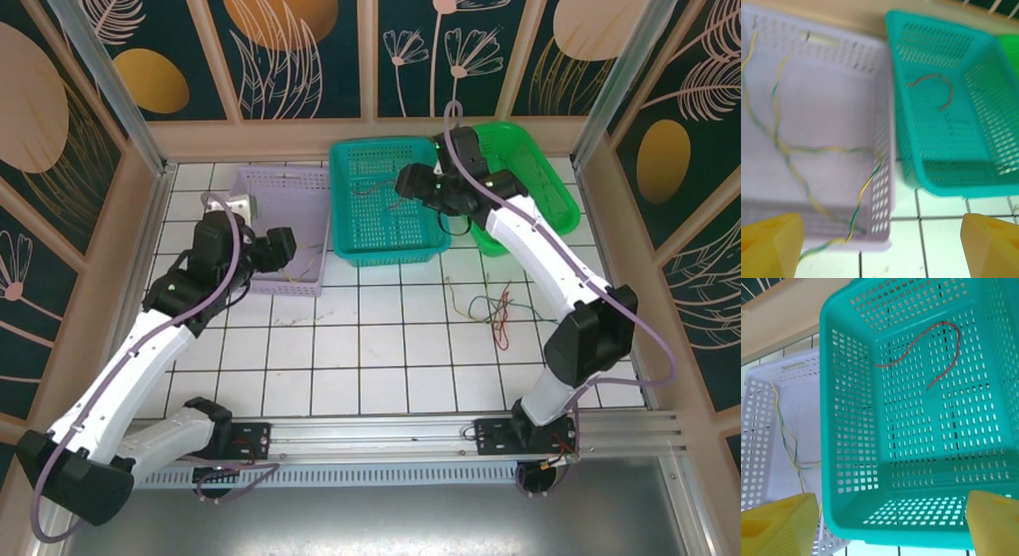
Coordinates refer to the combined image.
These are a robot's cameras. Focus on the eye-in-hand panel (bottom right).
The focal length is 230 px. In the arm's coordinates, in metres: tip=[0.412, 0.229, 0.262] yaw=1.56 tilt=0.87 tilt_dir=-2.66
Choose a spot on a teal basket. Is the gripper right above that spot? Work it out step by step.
Teal basket: pixel (846, 452)
Where the gripper would land: (982, 488)
Error right in the image ≈ -0.166 m
Error up in the image ≈ 0.052 m
Image right, in the arm's axes = (cos(yaw), sin(yaw)) = (cos(1.56), sin(1.56)) = (0.011, 1.000)
Image up, in the arm's axes = (-sin(yaw), cos(yaw)) = (-1.000, 0.011)
Move = error right × image right + error up × image up = -0.166 × (0.011, 1.000) + 0.052 × (-1.000, 0.011) = (-0.054, -0.165) m
Target = tip + move = (0.412, 0.229) + (-0.054, -0.165) = (0.358, 0.064) m
Length of the move = √((-0.054)² + (-0.165)²) = 0.174 m
Lined up (within 0.02 m)? 0.174 ≥ 0.02, so no
